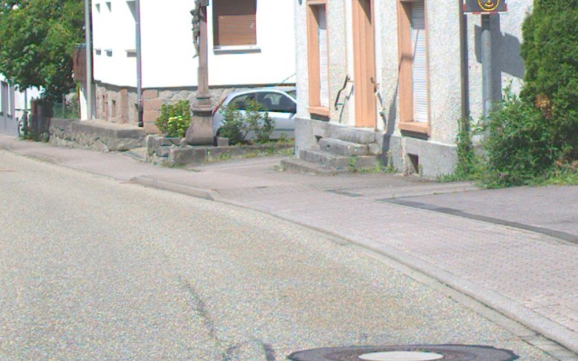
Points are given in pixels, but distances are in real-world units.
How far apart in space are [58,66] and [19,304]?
193 ft

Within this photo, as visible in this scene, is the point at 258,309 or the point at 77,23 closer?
the point at 258,309

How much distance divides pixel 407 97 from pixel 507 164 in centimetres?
796

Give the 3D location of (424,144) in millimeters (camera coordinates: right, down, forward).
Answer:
(2172, -565, 37952)

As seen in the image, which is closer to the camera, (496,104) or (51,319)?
(51,319)

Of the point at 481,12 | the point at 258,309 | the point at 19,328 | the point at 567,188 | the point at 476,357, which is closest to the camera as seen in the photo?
the point at 476,357

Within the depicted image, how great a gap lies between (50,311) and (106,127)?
5058cm

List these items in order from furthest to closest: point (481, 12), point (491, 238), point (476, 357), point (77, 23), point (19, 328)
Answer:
point (77, 23) > point (481, 12) > point (491, 238) > point (19, 328) > point (476, 357)

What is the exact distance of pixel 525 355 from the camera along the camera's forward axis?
43.2 feet

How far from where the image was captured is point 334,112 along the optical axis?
44.8m

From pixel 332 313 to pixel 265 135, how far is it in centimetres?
3586

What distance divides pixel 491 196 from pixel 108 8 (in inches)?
1621

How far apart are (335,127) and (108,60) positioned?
1055 inches

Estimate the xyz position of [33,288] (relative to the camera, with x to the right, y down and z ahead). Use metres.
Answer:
(-1.90, 0.80, 17.68)

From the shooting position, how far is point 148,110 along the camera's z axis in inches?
2470

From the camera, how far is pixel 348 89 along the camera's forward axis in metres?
43.3

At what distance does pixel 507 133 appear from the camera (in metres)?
31.1

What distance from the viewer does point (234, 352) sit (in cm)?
1344

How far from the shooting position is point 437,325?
15.0 m

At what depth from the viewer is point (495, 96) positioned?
1386 inches

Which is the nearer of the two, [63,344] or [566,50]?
[63,344]

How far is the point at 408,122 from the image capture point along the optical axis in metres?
39.1

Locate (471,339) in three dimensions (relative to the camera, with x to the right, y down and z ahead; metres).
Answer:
(1.08, 0.94, 14.10)
